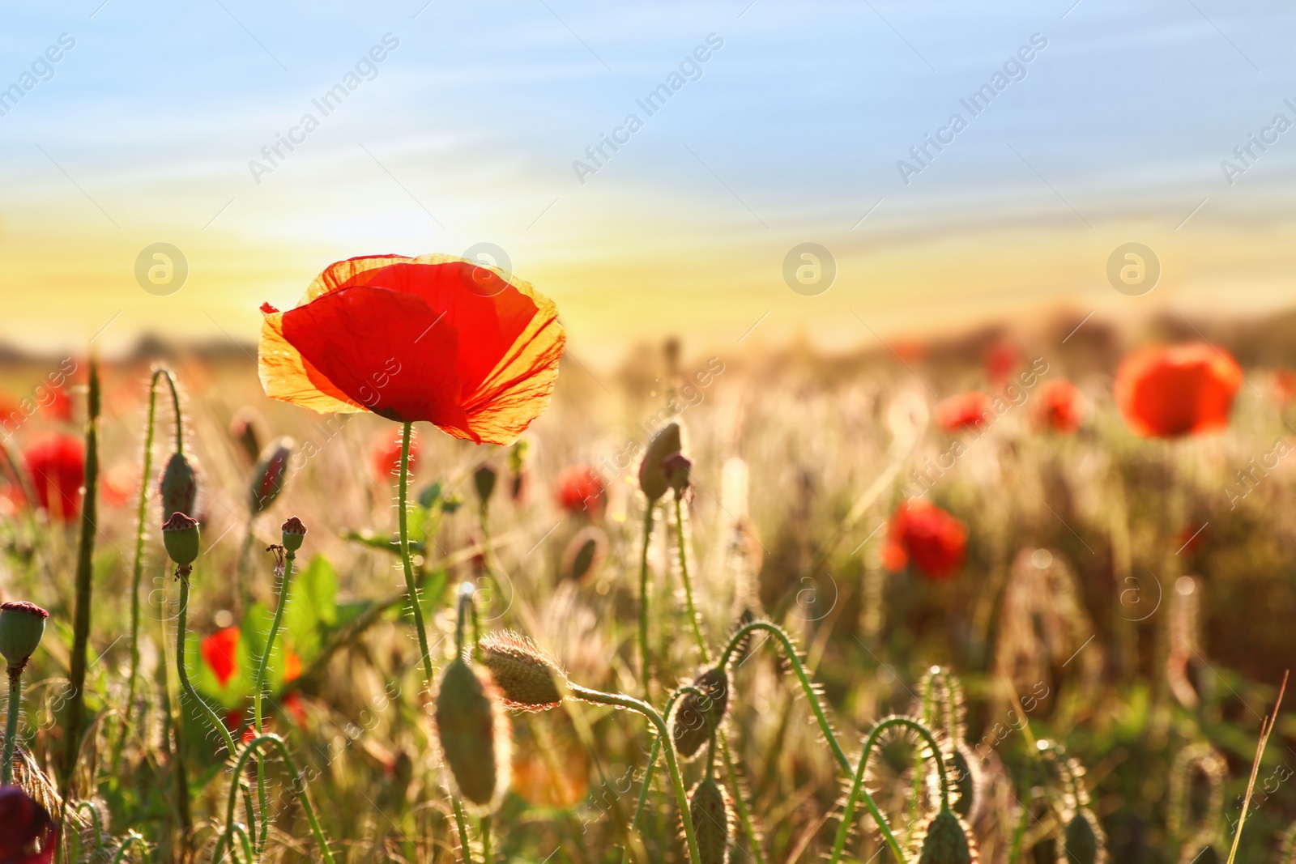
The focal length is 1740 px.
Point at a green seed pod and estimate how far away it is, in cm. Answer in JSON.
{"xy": [473, 736], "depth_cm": 29.5}
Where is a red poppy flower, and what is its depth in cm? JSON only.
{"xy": [418, 346], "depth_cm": 33.1}
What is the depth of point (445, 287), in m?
0.342
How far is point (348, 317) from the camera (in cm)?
32.9
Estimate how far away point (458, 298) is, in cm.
34.1
